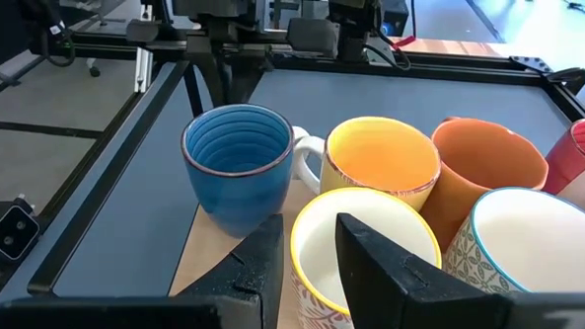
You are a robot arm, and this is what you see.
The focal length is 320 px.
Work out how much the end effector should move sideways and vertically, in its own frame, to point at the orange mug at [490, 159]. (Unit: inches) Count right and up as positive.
(6.7, -1.2)
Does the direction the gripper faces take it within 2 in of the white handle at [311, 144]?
yes
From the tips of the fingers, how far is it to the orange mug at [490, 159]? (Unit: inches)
9.6
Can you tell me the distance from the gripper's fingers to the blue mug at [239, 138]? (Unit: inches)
7.6
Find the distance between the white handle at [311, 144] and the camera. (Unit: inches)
10.9
